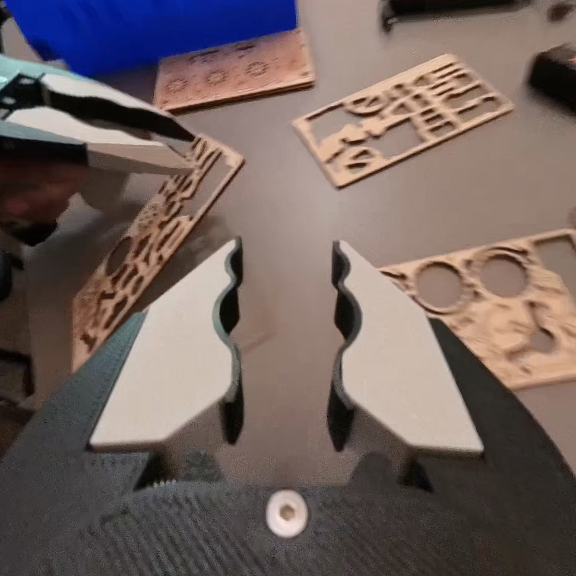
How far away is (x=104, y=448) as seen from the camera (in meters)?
0.063

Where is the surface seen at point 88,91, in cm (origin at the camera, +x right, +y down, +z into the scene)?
(-13.3, -13.1, 22.6)

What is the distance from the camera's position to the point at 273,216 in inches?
11.07

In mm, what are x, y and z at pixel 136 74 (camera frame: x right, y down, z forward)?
(-174, -245, 388)

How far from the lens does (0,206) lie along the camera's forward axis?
0.234m

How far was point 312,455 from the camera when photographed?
0.209 m

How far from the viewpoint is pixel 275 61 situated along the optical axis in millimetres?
352

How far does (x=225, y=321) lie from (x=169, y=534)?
58mm

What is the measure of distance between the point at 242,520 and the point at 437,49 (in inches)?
16.37

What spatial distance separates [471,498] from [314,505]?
2.6cm

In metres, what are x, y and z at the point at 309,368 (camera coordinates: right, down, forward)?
(0.014, 0.051, 0.229)

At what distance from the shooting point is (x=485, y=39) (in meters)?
0.327

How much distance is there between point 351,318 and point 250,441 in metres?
0.148

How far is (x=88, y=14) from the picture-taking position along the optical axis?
1.088 ft

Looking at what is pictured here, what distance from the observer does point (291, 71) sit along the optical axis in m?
0.341

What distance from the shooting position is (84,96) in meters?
0.222
